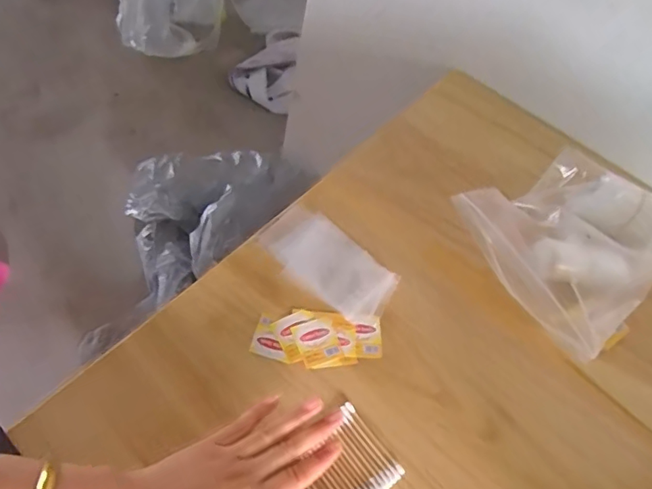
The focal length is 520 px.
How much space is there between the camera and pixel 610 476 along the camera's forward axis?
445 mm

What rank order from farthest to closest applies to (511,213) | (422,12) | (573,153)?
(422,12)
(573,153)
(511,213)

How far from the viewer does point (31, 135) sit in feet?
4.114

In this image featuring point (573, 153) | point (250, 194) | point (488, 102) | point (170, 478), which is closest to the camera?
point (170, 478)

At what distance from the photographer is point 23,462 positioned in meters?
0.297

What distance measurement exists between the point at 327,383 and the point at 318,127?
0.610 metres

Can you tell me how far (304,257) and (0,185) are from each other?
100.5cm

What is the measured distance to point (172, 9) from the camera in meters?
1.403

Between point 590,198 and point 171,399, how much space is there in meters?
0.469

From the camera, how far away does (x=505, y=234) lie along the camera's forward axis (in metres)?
0.514

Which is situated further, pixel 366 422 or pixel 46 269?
pixel 46 269

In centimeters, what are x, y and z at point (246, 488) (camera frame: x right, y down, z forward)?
(-5.5, 16.9, 34.4)

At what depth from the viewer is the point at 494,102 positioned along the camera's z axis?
713 millimetres

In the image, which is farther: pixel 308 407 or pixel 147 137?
pixel 147 137

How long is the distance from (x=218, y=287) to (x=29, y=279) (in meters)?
0.723

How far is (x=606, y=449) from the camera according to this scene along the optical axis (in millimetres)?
458

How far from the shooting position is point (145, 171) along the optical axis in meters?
0.988

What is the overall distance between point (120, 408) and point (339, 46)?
68.6 cm

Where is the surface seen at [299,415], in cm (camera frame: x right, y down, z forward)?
(-2.2, 13.3, 39.4)

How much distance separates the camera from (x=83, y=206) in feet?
3.792

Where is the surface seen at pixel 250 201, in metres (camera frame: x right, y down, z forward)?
(-0.149, -0.083, 1.006)

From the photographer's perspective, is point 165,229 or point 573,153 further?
point 165,229

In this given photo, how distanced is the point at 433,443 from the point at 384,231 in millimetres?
218
